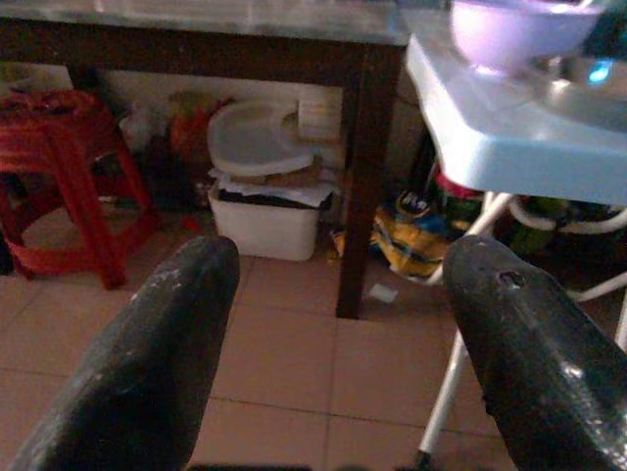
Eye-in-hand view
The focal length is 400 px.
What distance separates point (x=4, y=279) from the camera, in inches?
About 40.8 inches.

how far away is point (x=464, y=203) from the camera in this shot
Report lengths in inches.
About 40.4 inches.

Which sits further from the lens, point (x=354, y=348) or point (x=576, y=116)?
Point (x=354, y=348).

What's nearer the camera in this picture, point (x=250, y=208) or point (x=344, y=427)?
Point (x=344, y=427).

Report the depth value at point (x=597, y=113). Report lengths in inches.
About 11.4 inches.

